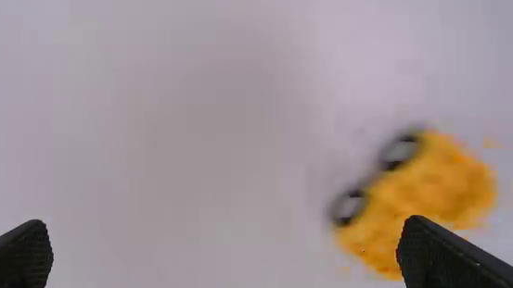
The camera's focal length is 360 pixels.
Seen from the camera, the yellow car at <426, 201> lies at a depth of 22.1 centimetres.
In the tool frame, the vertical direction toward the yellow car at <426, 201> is down.
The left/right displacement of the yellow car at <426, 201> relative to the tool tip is 12.4 centimetres right.
